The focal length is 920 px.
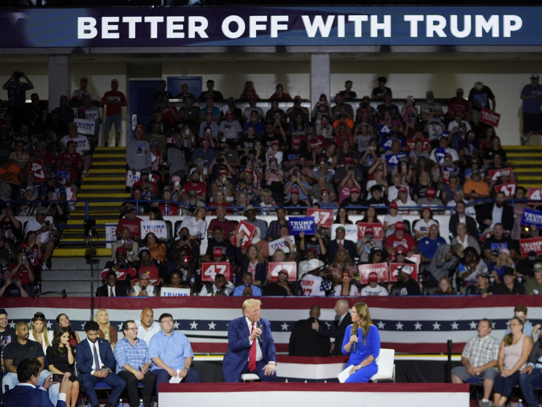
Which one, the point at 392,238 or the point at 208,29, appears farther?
the point at 208,29

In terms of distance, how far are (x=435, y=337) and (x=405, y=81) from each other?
42.7 ft

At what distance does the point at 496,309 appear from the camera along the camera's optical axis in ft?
46.9

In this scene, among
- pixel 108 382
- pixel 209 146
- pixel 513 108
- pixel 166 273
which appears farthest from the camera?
pixel 513 108

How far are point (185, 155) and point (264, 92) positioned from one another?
576cm

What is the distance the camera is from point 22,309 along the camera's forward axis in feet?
48.7

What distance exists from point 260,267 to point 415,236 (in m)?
3.21

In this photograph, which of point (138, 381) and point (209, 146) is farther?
point (209, 146)

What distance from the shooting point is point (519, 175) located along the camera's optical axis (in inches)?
851

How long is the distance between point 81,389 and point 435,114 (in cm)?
1195

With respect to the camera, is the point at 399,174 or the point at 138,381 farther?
the point at 399,174

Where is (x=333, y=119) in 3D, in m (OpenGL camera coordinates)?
(1.46, 1.97, -21.56)

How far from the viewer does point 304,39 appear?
843 inches

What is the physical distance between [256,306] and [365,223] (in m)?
6.12

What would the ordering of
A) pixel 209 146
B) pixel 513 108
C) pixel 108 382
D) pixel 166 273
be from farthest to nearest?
pixel 513 108 > pixel 209 146 > pixel 166 273 > pixel 108 382

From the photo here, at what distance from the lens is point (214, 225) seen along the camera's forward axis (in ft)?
59.3

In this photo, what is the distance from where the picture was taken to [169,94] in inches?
899

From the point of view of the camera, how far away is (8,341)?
13.4 metres

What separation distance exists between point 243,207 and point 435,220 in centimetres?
390

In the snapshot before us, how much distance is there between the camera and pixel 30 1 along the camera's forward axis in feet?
71.4

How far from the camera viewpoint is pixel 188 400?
34.9 feet

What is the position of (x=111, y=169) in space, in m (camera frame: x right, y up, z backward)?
(-3.83, 0.81, -22.20)

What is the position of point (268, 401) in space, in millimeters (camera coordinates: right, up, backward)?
(-30, -2251, -10497)
